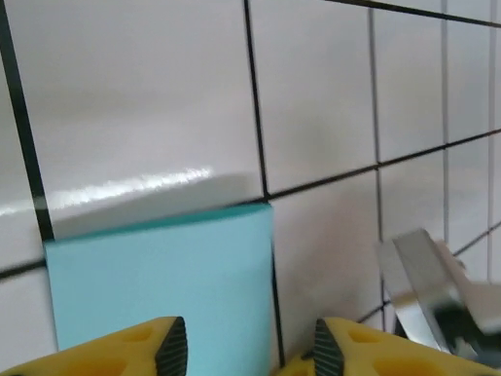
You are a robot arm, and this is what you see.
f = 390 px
Is the flat paper at <160, 280> to your left, gripper-wise?
Answer: Yes.
how far is the flat paper at <160, 280> in front of gripper along the direction its pointing
Give it in inches. Reply in plain English.
Answer: To be level with the flat paper at <160, 280>, the gripper must still advance 2 inches.
